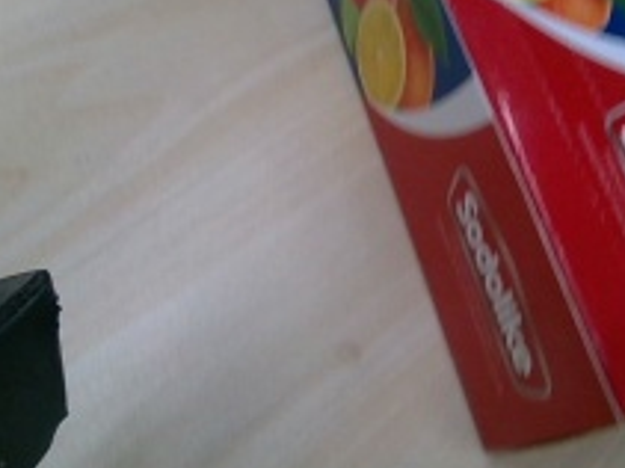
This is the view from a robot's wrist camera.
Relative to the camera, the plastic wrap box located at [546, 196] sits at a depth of 12.9 cm.
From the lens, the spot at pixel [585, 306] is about 12.2 cm away.
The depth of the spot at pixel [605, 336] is 12.1 cm.
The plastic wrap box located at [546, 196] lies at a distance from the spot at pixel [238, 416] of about 8.3 cm.
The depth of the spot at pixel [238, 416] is 14.8 cm.
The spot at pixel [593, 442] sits 16.4 cm from the camera.
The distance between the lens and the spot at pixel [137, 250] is 16.0 cm.
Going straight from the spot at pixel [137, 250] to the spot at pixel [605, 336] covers 10.7 cm.
